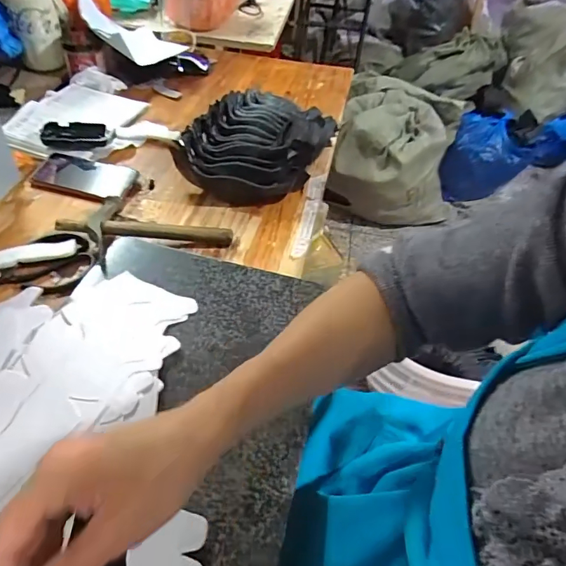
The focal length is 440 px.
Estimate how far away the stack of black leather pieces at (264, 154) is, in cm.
72.8
